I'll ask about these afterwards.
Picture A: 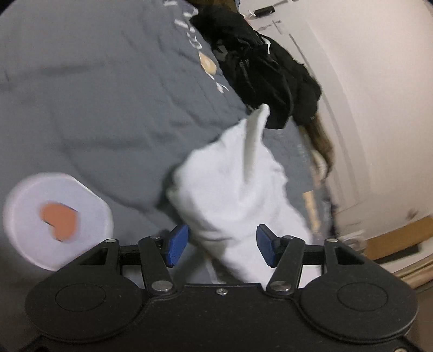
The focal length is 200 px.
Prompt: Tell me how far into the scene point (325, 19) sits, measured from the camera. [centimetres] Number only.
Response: 117.2

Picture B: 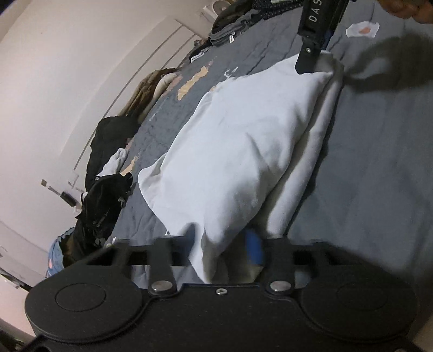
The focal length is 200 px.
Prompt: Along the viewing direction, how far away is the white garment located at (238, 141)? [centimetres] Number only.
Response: 18.5

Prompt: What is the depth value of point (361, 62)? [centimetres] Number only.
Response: 17.5

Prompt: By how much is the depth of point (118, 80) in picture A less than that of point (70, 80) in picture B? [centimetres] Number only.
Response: 114.4

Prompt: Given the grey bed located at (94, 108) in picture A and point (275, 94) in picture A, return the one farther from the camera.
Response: point (275, 94) in picture A

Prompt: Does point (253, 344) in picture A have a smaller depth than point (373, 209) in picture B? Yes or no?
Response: Yes.

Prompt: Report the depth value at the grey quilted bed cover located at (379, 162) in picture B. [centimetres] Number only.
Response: 11.9

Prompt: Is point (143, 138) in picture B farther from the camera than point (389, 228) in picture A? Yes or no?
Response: No.

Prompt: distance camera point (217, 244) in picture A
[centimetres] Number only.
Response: 17.4

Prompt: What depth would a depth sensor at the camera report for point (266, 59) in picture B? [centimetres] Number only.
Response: 38.2

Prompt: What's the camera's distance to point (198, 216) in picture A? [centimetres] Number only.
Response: 16.2

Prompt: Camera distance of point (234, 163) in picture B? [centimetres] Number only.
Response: 16.8

